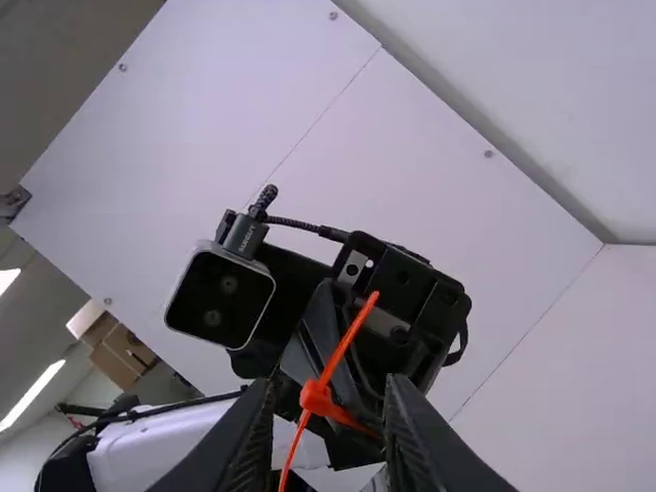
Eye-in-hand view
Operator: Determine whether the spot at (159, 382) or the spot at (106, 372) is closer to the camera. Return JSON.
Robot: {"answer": "spot at (159, 382)"}
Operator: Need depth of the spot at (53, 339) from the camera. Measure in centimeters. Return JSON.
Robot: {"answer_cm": 366}
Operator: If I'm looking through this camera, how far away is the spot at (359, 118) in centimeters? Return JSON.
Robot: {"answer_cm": 80}
